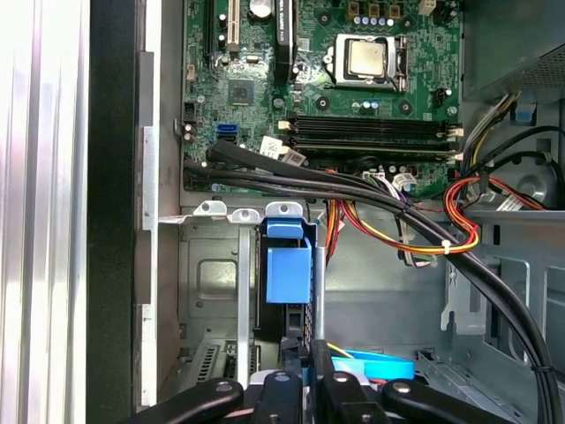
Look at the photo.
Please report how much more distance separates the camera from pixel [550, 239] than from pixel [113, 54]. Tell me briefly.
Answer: Approximately 7.4 centimeters.
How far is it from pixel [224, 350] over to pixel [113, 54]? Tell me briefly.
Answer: 23.5 centimeters
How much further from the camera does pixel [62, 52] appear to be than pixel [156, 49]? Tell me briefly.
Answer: Something like 15.7 centimeters.
